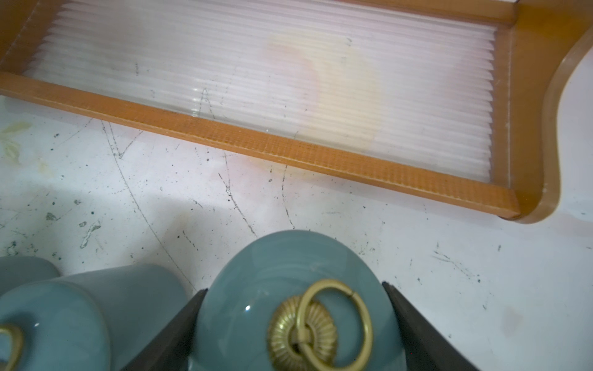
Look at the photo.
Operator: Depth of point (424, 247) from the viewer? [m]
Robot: 0.169 metres
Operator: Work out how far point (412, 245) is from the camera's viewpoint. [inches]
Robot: 6.7 inches
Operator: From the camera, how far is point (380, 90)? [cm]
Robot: 20.0 centimetres
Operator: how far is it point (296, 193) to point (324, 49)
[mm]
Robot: 142 millimetres
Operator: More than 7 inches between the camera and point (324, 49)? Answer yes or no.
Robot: Yes
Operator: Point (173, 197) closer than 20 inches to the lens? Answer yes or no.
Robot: Yes
